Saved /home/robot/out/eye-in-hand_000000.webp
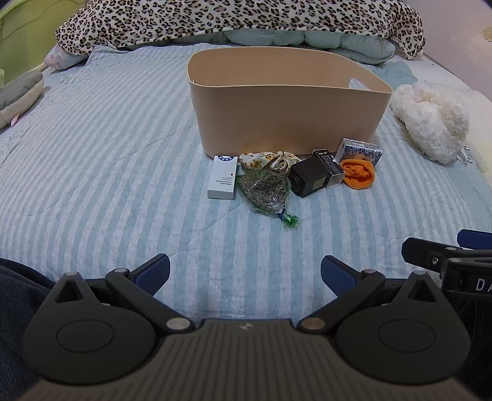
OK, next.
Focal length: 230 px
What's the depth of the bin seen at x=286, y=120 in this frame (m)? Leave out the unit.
0.267
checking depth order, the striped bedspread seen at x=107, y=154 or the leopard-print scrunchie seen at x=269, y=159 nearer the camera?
leopard-print scrunchie
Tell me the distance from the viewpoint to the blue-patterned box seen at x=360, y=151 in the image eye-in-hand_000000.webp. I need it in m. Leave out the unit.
0.293
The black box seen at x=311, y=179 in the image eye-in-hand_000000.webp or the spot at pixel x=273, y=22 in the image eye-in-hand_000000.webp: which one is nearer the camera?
black box seen at x=311, y=179 in the image eye-in-hand_000000.webp
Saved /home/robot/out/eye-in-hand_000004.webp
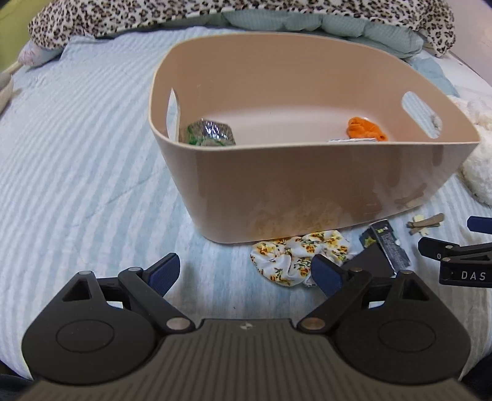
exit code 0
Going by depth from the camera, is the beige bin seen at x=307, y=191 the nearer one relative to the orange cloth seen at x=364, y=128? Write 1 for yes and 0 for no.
1
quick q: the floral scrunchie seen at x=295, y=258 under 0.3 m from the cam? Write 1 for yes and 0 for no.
1
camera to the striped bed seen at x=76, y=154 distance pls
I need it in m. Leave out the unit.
0.239
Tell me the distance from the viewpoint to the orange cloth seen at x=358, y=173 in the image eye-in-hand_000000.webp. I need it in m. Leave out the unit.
0.292
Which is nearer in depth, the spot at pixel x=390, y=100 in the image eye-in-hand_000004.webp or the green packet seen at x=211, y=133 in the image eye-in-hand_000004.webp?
green packet seen at x=211, y=133 in the image eye-in-hand_000004.webp
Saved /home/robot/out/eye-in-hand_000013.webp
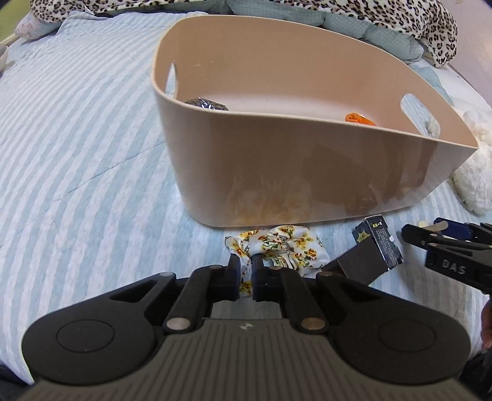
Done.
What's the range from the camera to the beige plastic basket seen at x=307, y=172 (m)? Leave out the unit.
0.118
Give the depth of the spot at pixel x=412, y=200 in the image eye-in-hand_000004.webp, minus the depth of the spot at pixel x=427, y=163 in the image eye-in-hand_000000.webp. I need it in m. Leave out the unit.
-0.171
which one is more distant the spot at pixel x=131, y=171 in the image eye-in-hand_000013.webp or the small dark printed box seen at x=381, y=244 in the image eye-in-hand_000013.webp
spot at pixel x=131, y=171 in the image eye-in-hand_000013.webp
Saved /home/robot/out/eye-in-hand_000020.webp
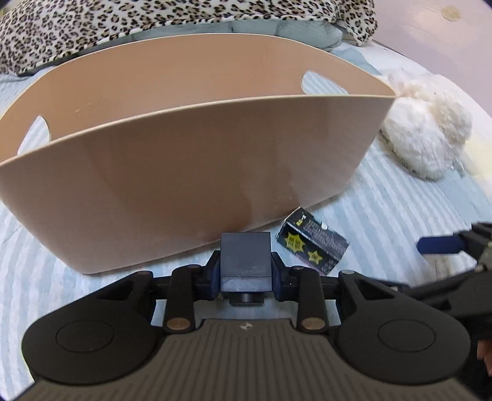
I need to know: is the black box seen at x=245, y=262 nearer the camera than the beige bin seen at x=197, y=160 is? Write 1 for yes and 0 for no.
0
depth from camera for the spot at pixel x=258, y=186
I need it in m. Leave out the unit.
0.132
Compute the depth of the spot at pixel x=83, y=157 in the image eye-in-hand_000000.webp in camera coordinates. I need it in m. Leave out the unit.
0.314
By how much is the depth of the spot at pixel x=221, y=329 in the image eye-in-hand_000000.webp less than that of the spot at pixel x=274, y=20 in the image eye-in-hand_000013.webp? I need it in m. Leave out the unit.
0.142
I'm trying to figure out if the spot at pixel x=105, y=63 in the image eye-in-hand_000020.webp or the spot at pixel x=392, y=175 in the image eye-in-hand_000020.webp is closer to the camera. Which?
spot at pixel x=105, y=63 in the image eye-in-hand_000020.webp
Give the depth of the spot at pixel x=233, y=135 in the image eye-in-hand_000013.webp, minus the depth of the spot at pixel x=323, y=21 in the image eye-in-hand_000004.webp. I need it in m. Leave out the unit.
-0.446
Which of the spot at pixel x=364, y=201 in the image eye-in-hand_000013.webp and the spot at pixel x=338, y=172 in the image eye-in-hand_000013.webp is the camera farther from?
spot at pixel x=364, y=201 in the image eye-in-hand_000013.webp
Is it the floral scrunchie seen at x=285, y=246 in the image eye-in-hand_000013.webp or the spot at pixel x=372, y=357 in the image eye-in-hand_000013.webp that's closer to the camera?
spot at pixel x=372, y=357 in the image eye-in-hand_000013.webp
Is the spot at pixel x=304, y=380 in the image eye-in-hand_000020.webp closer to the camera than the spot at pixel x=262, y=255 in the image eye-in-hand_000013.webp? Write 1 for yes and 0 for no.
1
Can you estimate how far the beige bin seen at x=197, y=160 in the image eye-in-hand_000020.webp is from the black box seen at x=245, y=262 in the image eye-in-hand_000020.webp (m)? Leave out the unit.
0.068
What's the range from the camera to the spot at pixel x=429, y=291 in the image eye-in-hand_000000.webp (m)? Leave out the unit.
0.066
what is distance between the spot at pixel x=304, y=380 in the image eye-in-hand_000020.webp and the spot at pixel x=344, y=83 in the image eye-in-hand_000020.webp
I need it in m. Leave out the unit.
0.245
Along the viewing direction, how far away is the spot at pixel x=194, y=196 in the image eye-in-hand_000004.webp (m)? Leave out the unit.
0.129
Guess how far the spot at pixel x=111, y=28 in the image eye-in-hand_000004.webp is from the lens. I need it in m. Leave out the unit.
0.480
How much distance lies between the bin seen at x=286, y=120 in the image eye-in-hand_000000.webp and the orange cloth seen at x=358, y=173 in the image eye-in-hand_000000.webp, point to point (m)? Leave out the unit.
0.126
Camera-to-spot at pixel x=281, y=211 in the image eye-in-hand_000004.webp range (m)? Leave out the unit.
0.143
